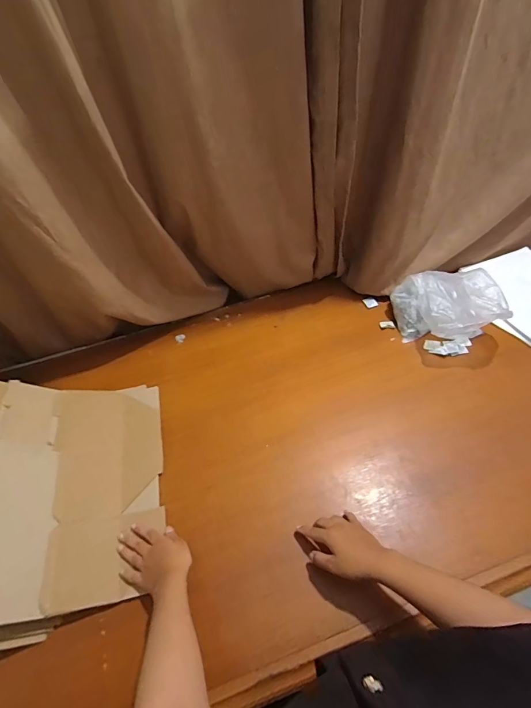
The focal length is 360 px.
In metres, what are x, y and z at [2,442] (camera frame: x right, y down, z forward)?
(-0.477, 0.160, 0.657)

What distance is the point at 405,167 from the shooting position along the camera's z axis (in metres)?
0.694

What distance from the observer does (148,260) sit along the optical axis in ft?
2.629

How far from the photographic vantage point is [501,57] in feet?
2.030

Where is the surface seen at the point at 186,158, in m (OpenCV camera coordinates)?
(-0.140, -0.345, 0.639)

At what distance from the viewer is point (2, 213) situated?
0.578 m

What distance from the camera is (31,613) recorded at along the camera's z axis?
1.768ft

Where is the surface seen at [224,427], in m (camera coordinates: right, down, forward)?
(-0.088, 0.156, 0.773)

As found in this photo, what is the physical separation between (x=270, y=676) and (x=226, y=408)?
1.474 ft

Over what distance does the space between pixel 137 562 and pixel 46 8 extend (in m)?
0.773

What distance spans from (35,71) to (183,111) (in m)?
0.207

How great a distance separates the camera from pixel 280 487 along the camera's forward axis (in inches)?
26.84

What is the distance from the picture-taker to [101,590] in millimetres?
565

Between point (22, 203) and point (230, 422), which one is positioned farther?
point (230, 422)

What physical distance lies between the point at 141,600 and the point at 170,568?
109 mm

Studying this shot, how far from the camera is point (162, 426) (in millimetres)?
761

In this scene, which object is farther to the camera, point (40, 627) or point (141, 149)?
point (141, 149)

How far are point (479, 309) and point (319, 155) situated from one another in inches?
17.23

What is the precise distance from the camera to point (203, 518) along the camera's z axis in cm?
64.3

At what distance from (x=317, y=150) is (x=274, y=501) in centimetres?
65.9

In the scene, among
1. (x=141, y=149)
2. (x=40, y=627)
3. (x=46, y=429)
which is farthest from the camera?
(x=46, y=429)

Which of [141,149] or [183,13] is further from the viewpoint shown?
[141,149]

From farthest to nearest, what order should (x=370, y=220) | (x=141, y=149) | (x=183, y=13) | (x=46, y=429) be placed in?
(x=370, y=220) > (x=46, y=429) > (x=141, y=149) > (x=183, y=13)
